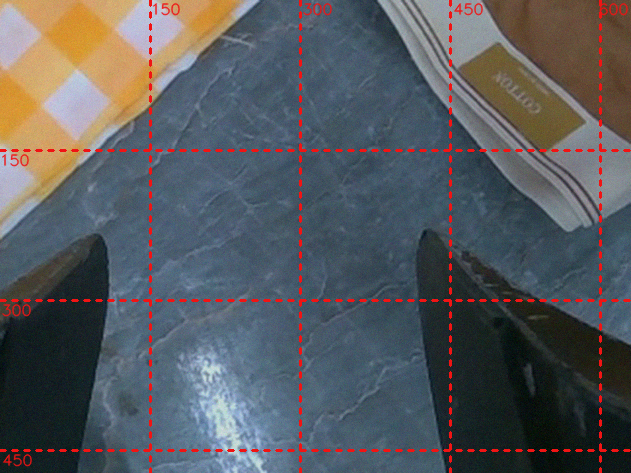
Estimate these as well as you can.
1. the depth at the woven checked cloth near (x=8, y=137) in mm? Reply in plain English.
The woven checked cloth near (x=8, y=137) sits 349 millimetres from the camera.
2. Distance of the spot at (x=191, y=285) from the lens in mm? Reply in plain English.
The spot at (x=191, y=285) appears at a camera distance of 348 millimetres.
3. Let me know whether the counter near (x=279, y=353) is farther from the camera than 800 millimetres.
No
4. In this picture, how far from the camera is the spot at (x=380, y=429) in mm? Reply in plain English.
The spot at (x=380, y=429) lies at roughly 341 millimetres from the camera.
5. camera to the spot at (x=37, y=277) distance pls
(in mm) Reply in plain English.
The spot at (x=37, y=277) appears at a camera distance of 118 millimetres.
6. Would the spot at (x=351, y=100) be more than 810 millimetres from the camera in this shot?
No
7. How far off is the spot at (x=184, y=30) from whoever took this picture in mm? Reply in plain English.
Relative to the camera, the spot at (x=184, y=30) sits at a depth of 350 millimetres.
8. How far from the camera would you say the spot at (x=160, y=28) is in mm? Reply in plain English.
The camera's distance to the spot at (x=160, y=28) comes out to 351 millimetres.
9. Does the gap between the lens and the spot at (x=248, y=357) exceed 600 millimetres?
No
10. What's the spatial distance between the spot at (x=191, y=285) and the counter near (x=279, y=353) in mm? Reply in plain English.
The real-world distance between the spot at (x=191, y=285) and the counter near (x=279, y=353) is approximately 50 millimetres.
